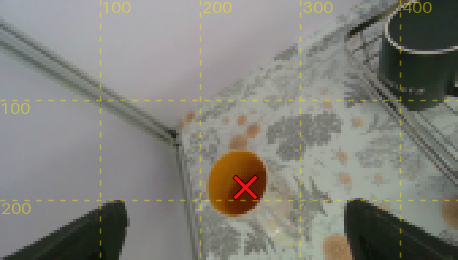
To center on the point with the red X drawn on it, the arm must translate right.
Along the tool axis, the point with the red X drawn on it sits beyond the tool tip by 23.0 centimetres.
